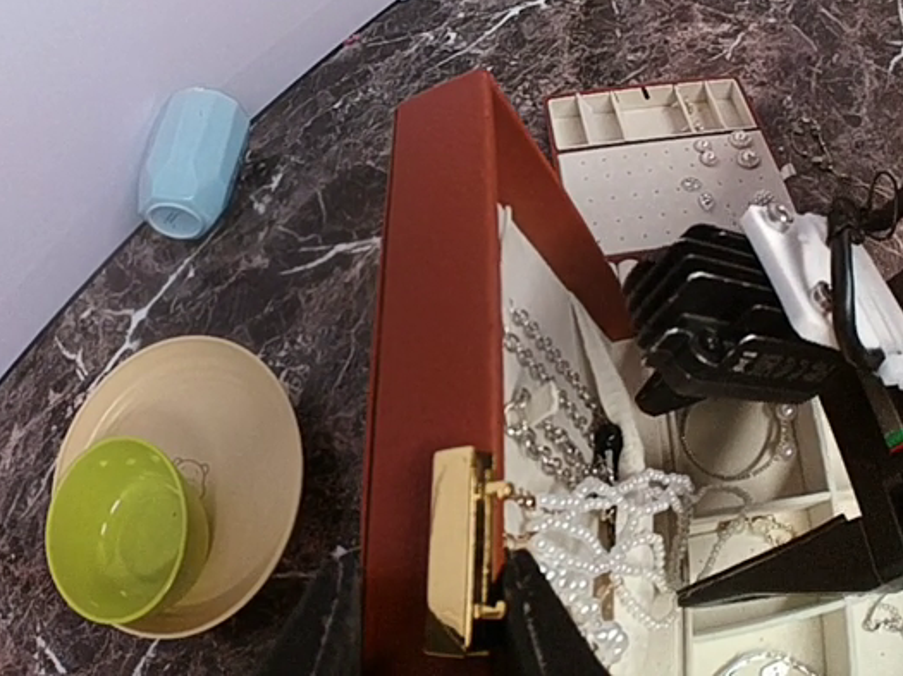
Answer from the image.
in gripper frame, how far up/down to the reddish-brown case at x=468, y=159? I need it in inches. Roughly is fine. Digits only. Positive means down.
-2
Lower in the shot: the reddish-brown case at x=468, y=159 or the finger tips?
the finger tips
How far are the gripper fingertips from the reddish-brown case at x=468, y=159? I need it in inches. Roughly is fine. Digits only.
3
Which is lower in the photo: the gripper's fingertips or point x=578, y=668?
point x=578, y=668
